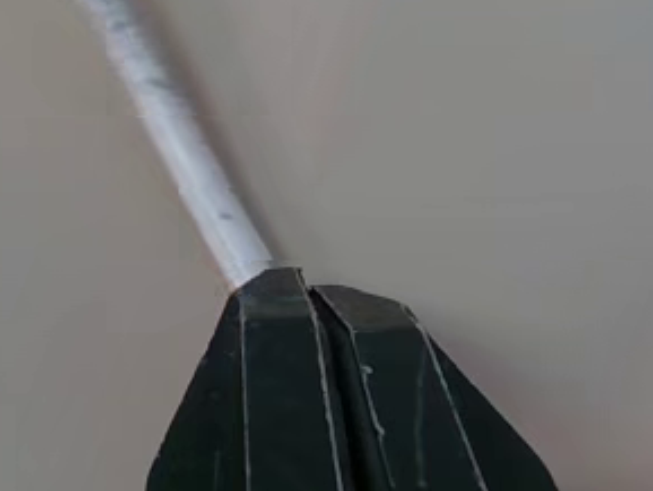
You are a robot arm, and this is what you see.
- Checking: how far is pixel (195, 460) from my camera right now?
A. 212 millimetres B. 66 millimetres C. 118 millimetres
- B.
- Checking: how far is pixel (351, 415) from my camera right now?
A. 71 millimetres B. 48 millimetres C. 33 millimetres D. 23 millimetres
- A.
- Checking: how far is pixel (193, 222) from my camera right now?
A. 191 millimetres B. 120 millimetres
- B.
- Checking: how far is pixel (197, 32) from my camera right now?
A. 89 millimetres B. 133 millimetres
- B.
- Checking: how far is pixel (416, 356) from my camera right now?
A. 169 millimetres B. 75 millimetres C. 113 millimetres
- B.
- Checking: how far is pixel (204, 376) from my camera right now?
A. 201 millimetres B. 123 millimetres C. 75 millimetres
- C.
